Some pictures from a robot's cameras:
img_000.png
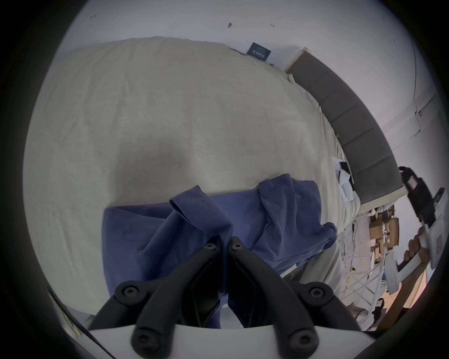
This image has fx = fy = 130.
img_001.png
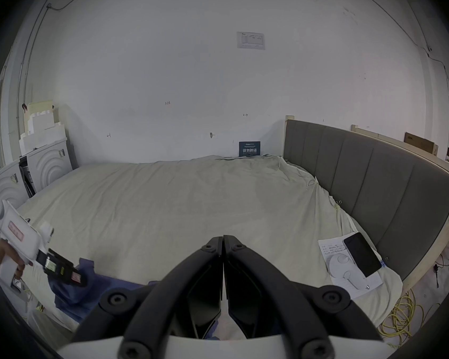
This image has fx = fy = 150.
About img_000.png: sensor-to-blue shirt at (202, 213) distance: 4.5 inches.
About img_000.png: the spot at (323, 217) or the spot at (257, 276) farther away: The spot at (323, 217).
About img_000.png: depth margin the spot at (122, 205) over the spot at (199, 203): 1.0 inches.
